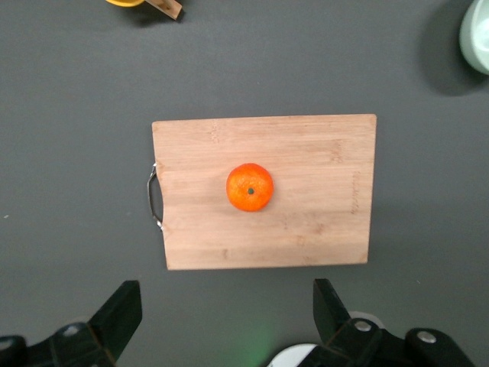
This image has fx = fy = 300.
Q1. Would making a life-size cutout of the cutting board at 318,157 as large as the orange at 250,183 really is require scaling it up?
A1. no

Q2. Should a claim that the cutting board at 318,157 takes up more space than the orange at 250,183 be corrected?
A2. no

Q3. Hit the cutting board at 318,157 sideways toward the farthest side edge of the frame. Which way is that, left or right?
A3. left

